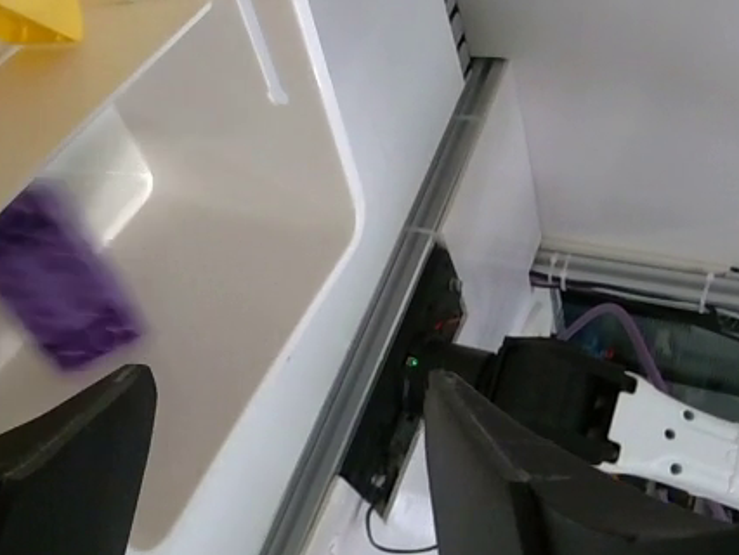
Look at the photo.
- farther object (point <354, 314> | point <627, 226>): point <627, 226>
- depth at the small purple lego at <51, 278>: 20.0 cm
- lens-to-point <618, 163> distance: 67.1 cm
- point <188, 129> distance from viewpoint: 23.8 cm
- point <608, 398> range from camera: 44.1 cm
